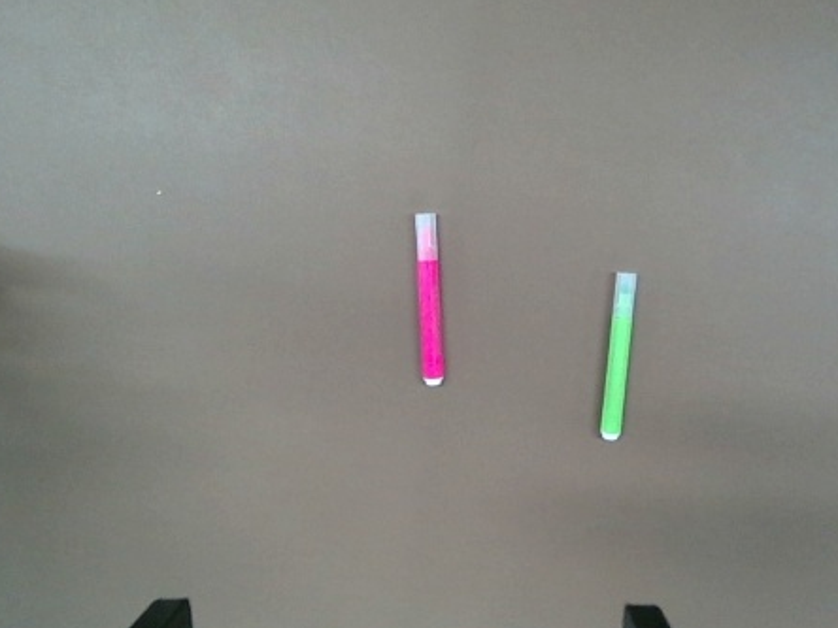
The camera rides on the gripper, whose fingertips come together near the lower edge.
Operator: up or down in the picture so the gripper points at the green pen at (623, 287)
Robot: up
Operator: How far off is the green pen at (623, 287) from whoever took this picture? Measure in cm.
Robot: 55.5
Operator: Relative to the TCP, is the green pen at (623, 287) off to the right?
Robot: yes
